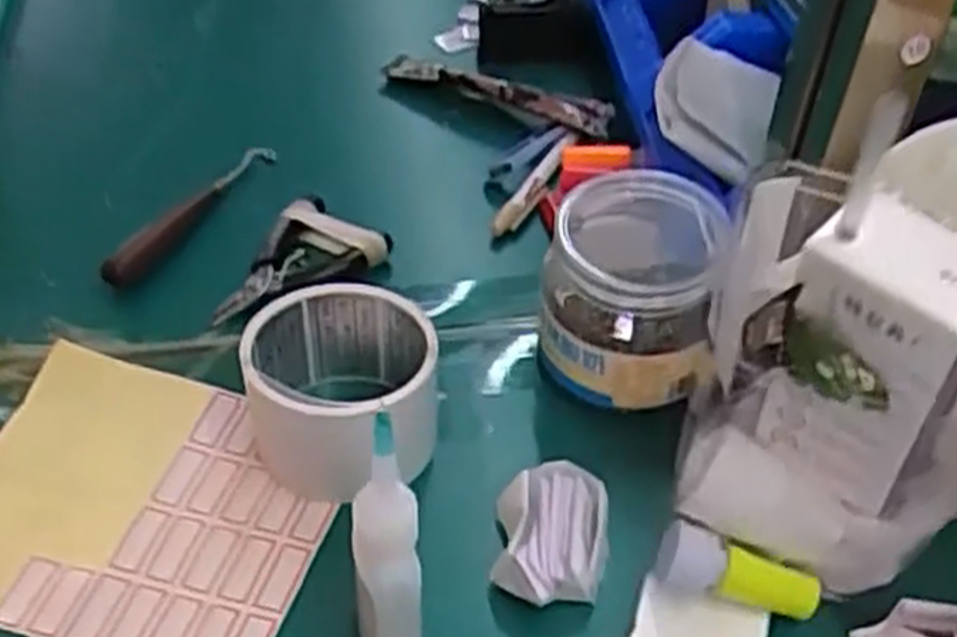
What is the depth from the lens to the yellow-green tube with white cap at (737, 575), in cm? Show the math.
Edges: (659, 546), (814, 613)
Real size across the line of sight ≈ 6.2 cm
Size in pixels = sqrt((814 - 659)^2 + (613 - 546)^2) = 169 px
Focal length ≈ 1110 px
Depth = focal length * real size / size in pixels = 1110 * 6.2 / 169 = 40.7 cm
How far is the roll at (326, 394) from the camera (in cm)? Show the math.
Edges: (337, 283), (337, 503)
Real size across the line of sight ≈ 8.9 cm
Size in pixels = 503 - 283 = 220 px
Depth = focal length * real size / size in pixels = 1110 * 8.9 / 220 = 44.9 cm
